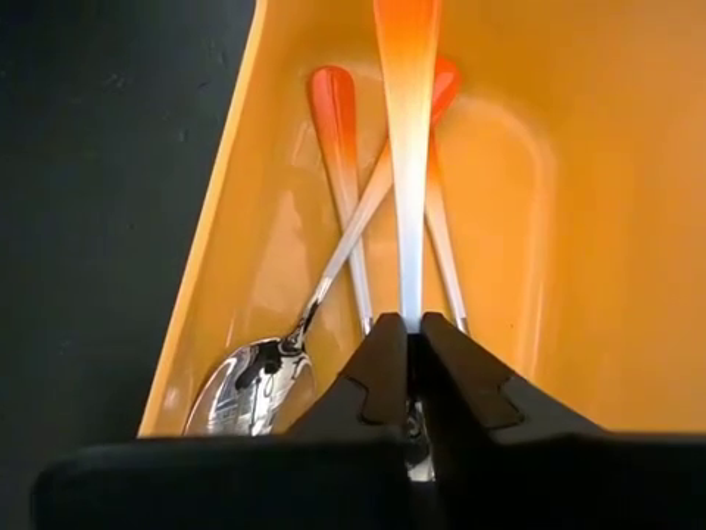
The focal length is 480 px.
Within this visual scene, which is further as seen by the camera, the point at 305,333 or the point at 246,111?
the point at 305,333

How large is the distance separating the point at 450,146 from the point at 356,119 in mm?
40

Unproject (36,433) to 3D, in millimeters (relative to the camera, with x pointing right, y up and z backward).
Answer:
(-99, -53, -150)

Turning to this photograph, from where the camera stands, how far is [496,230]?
0.634 ft

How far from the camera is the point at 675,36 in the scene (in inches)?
5.94

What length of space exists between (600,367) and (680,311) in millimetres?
32

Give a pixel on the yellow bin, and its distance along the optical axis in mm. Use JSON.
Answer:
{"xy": [627, 252], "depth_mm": 165}

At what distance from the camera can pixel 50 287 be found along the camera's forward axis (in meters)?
0.158

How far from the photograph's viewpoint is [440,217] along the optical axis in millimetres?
183

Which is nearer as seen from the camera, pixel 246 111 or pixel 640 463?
pixel 640 463

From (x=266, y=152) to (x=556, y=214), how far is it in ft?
0.392

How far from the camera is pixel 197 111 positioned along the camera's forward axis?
180 millimetres

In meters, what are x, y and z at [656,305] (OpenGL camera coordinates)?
(0.097, -0.013, -0.150)

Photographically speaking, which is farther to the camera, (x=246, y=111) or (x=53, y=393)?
(x=53, y=393)

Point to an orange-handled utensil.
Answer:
(405, 162)

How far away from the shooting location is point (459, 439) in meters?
0.070

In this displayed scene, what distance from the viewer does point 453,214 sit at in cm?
18.9

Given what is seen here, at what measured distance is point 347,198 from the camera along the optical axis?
7.00 inches

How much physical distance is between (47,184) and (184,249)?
0.050 meters
